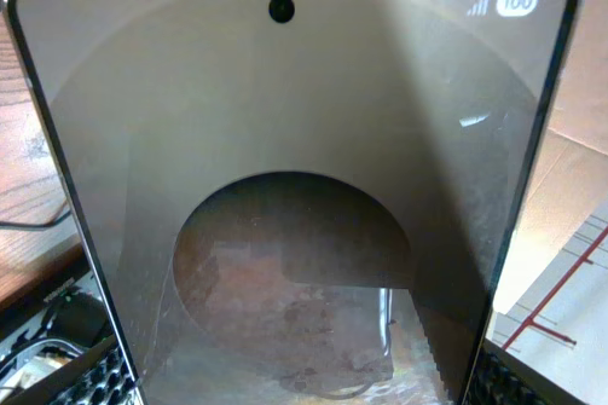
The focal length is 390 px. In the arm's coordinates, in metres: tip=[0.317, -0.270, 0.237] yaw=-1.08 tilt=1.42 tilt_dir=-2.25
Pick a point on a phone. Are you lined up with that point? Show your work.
Phone: at (293, 139)
Spot straight below the gripper: (293, 357)
Error right in the image ≈ 0.044 m
Error up in the image ≈ 0.031 m
Image right, in the arm's axes = (cos(yaw), sin(yaw)) = (cos(-1.08), sin(-1.08)) = (0.471, -0.882)
Image up, in the arm's axes = (-sin(yaw), cos(yaw)) = (0.882, 0.471)
Move = error right × image right + error up × image up = 0.044 × (0.471, -0.882) + 0.031 × (0.882, 0.471) = (0.048, -0.024) m
Goal = tip + move = (0.317, -0.270) + (0.048, -0.024) = (0.365, -0.294) m
Length of the move = √(0.048² + (-0.024)²) = 0.054 m
Lined up (within 0.02 m)? 0.054 ≥ 0.02, so no
